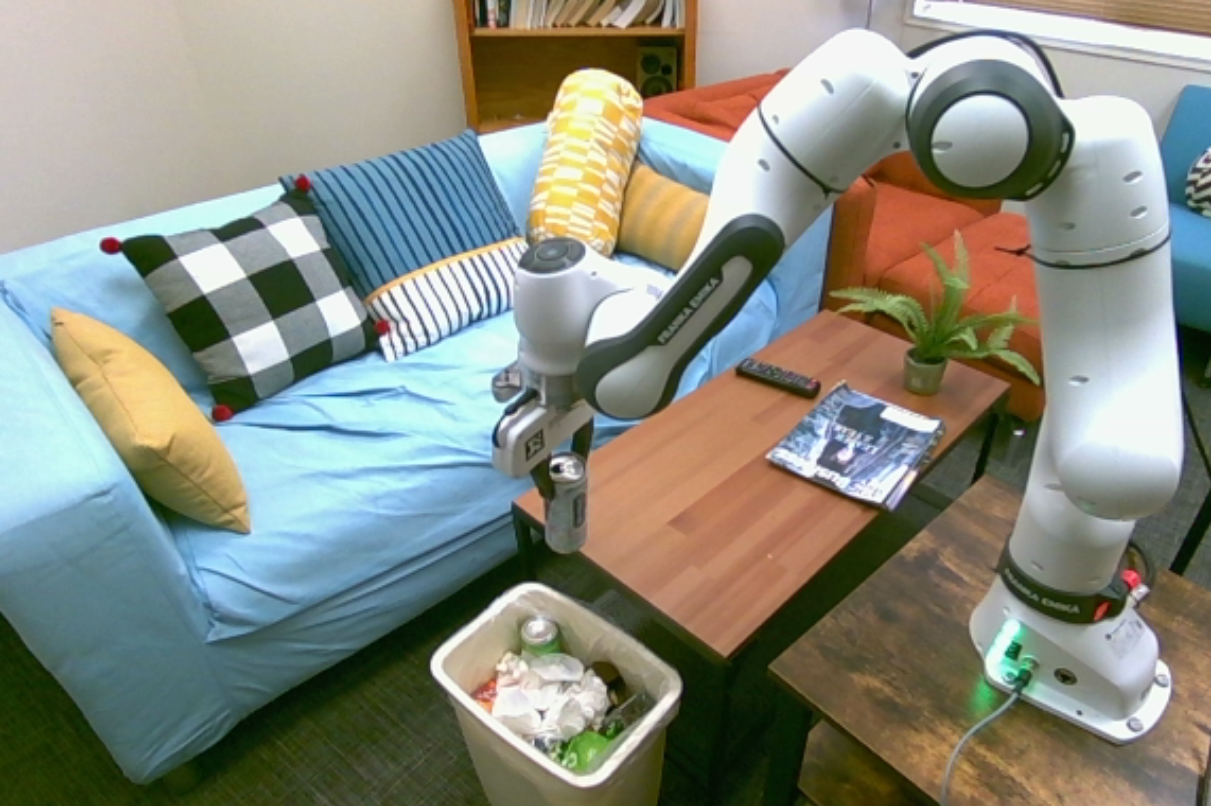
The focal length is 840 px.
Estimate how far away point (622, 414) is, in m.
0.832
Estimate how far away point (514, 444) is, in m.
0.923
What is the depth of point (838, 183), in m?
0.743
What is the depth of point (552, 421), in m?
0.970
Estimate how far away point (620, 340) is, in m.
0.802
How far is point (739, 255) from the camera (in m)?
0.745
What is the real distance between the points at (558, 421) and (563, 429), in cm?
1.8
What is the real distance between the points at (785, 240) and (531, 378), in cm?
32.9
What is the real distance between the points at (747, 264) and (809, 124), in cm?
12.8
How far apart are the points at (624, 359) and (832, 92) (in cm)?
29.6
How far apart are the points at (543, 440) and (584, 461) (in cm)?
13.0
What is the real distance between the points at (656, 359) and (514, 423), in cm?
21.3
